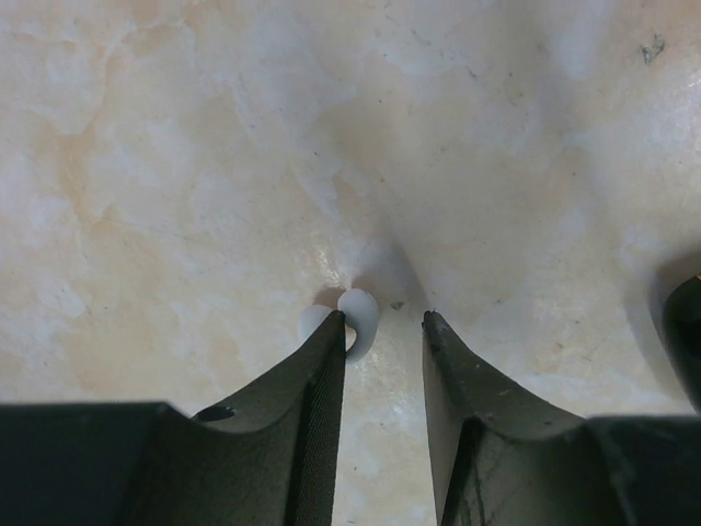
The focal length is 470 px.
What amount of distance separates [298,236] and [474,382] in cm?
8.7

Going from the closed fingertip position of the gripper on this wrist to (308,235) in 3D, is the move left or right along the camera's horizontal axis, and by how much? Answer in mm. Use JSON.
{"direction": "left", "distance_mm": 24}

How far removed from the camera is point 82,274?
18.9 cm

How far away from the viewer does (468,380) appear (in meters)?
0.090

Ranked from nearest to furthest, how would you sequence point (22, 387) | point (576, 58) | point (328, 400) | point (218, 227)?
point (328, 400) < point (576, 58) < point (218, 227) < point (22, 387)

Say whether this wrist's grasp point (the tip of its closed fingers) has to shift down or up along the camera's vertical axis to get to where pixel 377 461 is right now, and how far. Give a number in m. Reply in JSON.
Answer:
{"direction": "down", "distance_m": 0.056}

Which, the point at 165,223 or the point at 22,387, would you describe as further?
the point at 22,387

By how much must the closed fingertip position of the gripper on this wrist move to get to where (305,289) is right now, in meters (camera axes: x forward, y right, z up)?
(0.015, -0.026, 0.010)

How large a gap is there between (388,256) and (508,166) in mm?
46

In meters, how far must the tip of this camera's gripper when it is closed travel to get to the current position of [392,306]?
0.010

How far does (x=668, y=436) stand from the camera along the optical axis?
0.031m

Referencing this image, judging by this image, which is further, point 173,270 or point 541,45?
point 173,270

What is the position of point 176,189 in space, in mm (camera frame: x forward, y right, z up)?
(165, -59, 25)

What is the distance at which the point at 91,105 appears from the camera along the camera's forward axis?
16.4 cm

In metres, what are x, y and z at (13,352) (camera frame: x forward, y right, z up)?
(0.213, -0.145, -0.038)

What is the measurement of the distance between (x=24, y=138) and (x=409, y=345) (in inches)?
6.11

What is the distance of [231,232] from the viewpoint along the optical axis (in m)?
0.165

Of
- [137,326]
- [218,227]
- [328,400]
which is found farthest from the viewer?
[137,326]

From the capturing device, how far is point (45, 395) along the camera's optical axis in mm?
217

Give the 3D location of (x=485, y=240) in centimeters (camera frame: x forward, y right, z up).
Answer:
(14.1, 4.1, 0.7)

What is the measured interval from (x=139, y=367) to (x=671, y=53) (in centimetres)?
20.9

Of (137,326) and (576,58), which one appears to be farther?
(137,326)

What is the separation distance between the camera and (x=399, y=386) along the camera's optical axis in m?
0.166

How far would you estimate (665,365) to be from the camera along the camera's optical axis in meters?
0.137

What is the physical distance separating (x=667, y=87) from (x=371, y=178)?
0.083m

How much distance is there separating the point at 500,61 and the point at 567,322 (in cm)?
8.0

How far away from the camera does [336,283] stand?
0.160 metres
